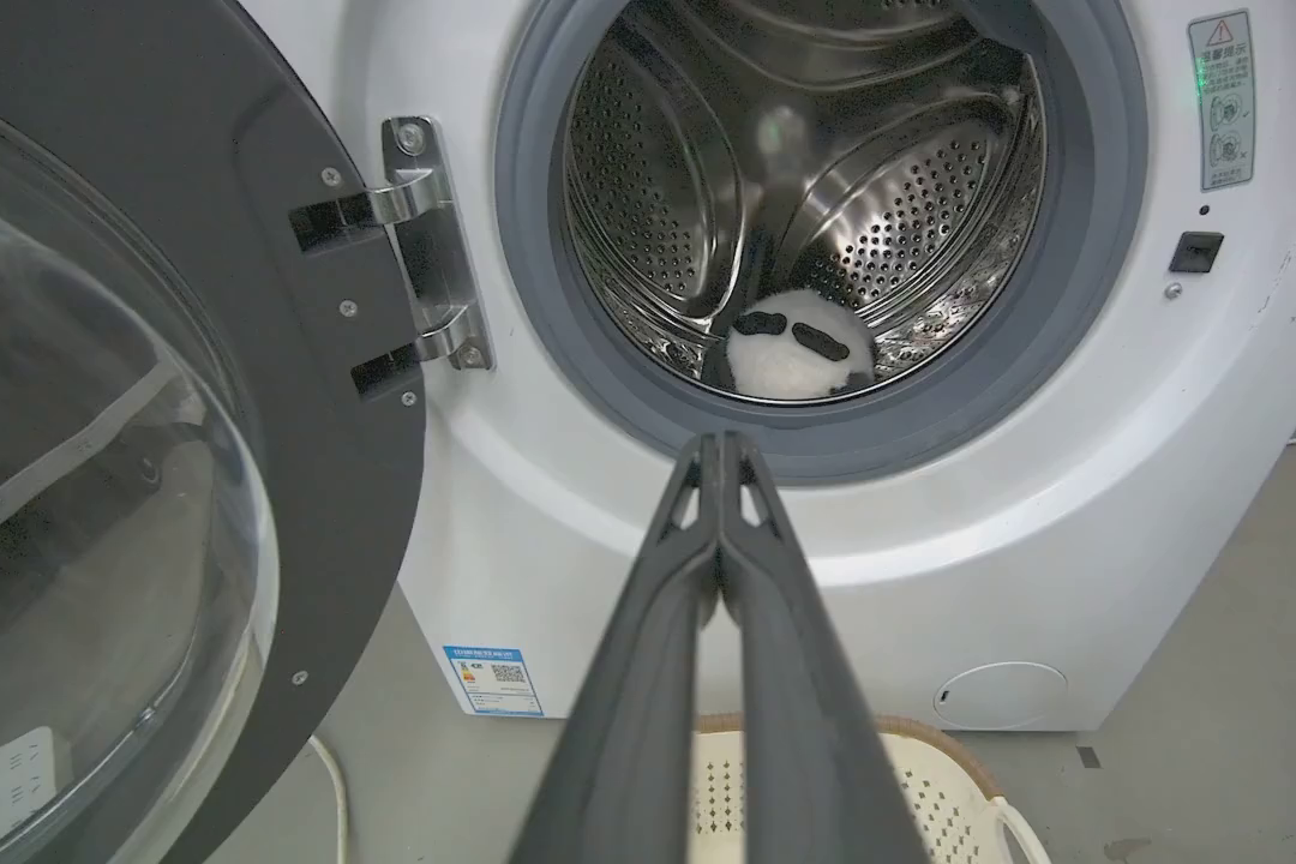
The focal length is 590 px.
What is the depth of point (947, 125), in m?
0.61
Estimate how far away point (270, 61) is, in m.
0.22
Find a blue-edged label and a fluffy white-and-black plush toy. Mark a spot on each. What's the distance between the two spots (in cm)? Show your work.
Blue-edged label: at (491, 667), depth ≈ 52.0 cm
Fluffy white-and-black plush toy: at (801, 340), depth ≈ 52.2 cm
Difference in the image plane ≈ 40.0 cm
Depth difference = 52.2 - 52.0 = 0.2 cm
Distance = sqrt(difference in the image plane^2 + depth difference^2) = sqrt(40.0^2 + 0.2^2) = 40.0 cm
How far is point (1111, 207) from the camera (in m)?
0.29
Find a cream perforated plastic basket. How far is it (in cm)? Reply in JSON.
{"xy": [976, 832], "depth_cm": 39.8}
